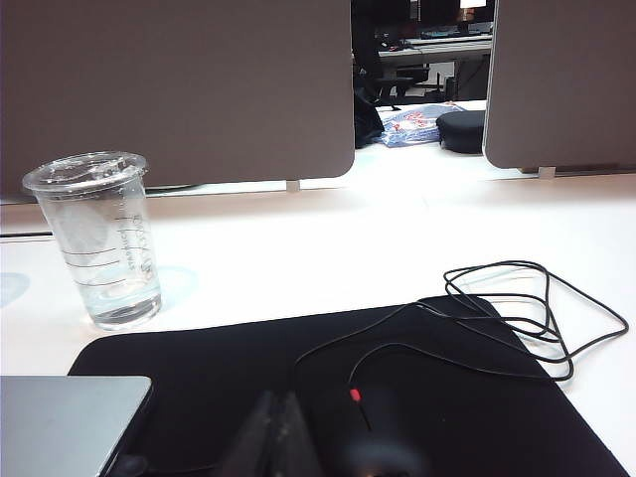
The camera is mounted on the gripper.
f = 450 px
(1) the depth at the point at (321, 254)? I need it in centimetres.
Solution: Roughly 53.0 cm.
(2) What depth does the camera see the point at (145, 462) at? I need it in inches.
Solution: That's 10.4 in.
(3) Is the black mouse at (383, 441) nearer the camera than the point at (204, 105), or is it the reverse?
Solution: the black mouse at (383, 441)
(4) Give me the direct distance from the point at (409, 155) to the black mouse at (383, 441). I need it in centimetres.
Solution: Roughly 71.1 cm.
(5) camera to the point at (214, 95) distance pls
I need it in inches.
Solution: Looks like 26.3 in.
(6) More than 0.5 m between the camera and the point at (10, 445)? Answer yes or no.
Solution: No.
